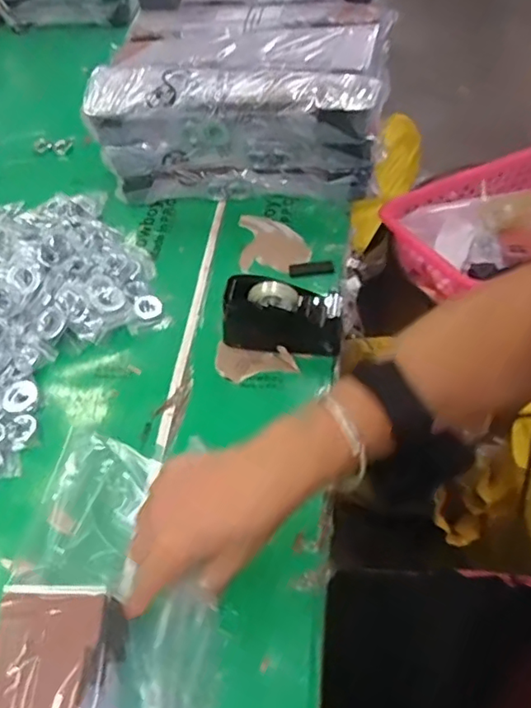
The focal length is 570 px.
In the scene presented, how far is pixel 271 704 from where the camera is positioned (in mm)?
396

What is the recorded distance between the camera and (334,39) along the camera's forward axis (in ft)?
2.02

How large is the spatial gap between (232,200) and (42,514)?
0.42 m

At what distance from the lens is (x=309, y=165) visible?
646mm

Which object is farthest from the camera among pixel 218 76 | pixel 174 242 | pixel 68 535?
pixel 174 242

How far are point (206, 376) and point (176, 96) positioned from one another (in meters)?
0.29

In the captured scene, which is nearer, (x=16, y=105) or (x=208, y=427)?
(x=208, y=427)

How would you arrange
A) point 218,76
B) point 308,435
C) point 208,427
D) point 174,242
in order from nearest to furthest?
point 308,435 → point 208,427 → point 218,76 → point 174,242

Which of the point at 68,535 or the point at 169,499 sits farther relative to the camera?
the point at 68,535

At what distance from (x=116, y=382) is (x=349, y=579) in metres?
0.29

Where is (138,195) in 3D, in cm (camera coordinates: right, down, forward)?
(-15.9, -19.7, 69.0)

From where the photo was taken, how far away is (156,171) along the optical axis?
661 mm

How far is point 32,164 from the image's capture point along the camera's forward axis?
30.36 inches

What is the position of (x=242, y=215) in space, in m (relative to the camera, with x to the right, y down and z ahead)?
(-0.030, -0.167, 0.681)

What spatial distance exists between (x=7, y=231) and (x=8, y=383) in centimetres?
21.4

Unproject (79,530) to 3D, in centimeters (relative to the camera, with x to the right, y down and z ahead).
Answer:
(-15.4, 14.5, 46.0)

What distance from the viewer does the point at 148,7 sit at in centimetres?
69.3

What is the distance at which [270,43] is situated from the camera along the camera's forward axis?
625mm

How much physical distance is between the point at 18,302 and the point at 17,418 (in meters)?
0.13

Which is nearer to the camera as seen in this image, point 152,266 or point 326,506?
point 326,506

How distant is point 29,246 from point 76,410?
20.8cm

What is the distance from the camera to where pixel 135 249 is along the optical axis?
25.47 inches

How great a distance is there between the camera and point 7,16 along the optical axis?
961 mm
